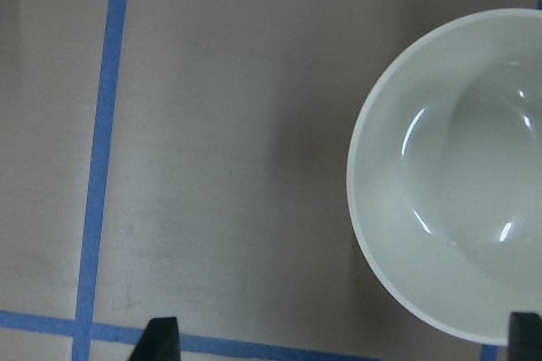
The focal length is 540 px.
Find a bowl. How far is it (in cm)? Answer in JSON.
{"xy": [507, 157], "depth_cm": 30.9}
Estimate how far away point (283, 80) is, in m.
0.303
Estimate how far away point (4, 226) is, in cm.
30.6
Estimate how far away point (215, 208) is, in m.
0.308
